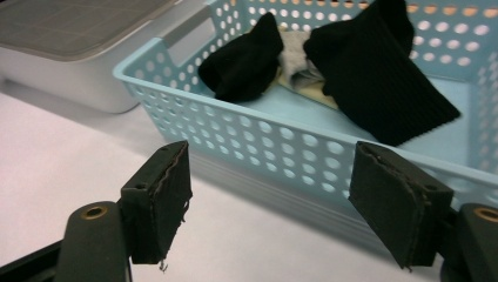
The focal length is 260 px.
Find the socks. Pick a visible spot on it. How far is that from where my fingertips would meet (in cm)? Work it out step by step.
Where the fingertips would meet: pixel (268, 155), depth ≈ 11.2 cm
Socks: pixel (244, 62), depth ≈ 26.6 cm
Forward = object depth − fingertip depth = 26.6 − 11.2 = 15.4 cm
Right of the fingertips ≈ -1.2 cm
Down from the fingertips ≈ -8.8 cm
Total distance = √(forward² + right² + down²) = √(15.4² + (-1.2)² + (-8.8)²) = 17.8 cm
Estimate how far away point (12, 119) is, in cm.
33.1
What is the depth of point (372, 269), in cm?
16.3
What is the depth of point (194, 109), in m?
0.192
